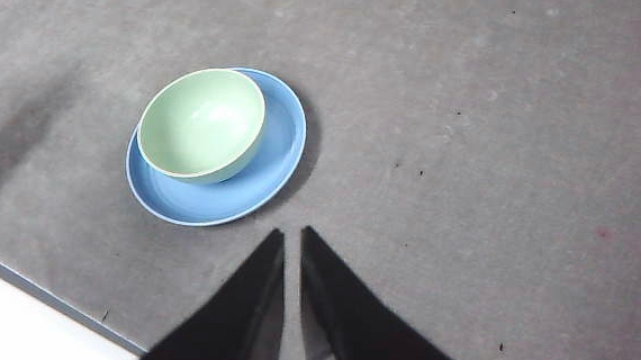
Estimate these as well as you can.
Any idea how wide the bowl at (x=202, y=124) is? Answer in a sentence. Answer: It's about 13.0 cm across.
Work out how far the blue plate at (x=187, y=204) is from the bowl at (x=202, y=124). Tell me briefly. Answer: roughly 9.3 cm
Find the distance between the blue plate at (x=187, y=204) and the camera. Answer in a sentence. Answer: The camera is 52.7 cm from the blue plate at (x=187, y=204).
